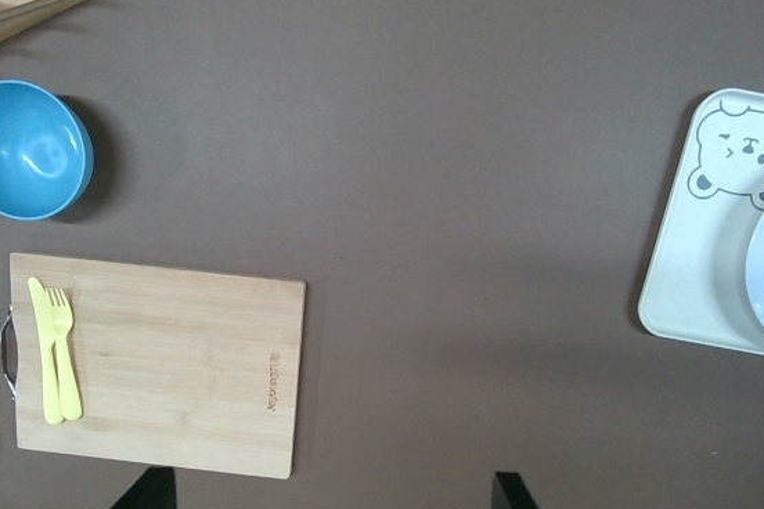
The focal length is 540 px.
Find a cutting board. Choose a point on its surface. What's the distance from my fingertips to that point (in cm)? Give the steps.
Where the fingertips would meet: at (334, 501), depth ≈ 16.4 cm
Cutting board: at (187, 354), depth ≈ 60.7 cm
Forward = object depth - fingertip depth = 60.7 - 16.4 = 44.3 cm
Right of the fingertips ≈ -19.4 cm
Down from the fingertips ≈ 0.1 cm
Distance = √(forward² + right² + down²) = √(44.3² + (-19.4)² + 0.1²) = 48.4 cm
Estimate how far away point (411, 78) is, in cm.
55.6
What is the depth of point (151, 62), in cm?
55.9
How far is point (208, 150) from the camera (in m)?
0.575
